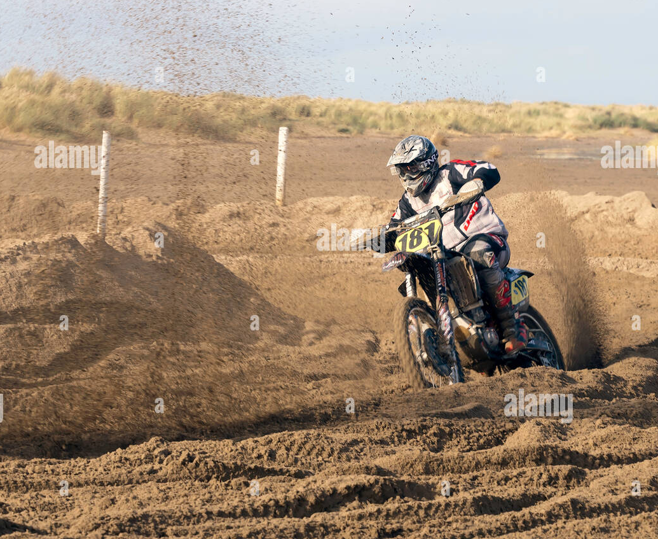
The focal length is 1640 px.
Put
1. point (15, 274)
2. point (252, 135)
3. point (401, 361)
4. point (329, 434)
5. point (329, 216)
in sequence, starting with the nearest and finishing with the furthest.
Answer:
point (329, 434)
point (401, 361)
point (15, 274)
point (329, 216)
point (252, 135)

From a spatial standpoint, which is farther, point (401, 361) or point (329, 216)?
point (329, 216)

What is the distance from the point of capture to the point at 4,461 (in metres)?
9.54

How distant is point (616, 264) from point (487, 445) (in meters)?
18.7

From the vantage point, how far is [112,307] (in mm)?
16343

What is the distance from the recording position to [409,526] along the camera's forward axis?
7.46 metres

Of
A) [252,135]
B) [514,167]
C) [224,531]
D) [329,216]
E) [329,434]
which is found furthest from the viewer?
[514,167]

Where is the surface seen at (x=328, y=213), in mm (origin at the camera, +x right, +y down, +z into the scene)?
(-13, -1159, 33941)

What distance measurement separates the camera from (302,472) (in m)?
9.03

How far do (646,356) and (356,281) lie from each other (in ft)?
27.2

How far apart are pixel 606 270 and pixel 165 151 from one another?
14774 mm

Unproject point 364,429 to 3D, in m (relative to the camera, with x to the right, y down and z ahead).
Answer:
(0.24, 1.07, 10.94)

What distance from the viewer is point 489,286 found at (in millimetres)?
14037

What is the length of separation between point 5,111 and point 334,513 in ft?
111

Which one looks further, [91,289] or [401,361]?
[91,289]

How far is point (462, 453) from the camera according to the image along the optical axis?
9818 millimetres

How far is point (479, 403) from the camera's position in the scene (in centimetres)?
1214

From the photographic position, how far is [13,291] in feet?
51.2

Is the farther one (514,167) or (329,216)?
(514,167)

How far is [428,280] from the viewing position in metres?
13.5

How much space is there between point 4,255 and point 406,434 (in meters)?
6.84

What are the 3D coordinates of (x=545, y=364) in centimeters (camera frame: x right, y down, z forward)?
(201, 89, 1523)

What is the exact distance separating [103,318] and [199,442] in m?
5.97
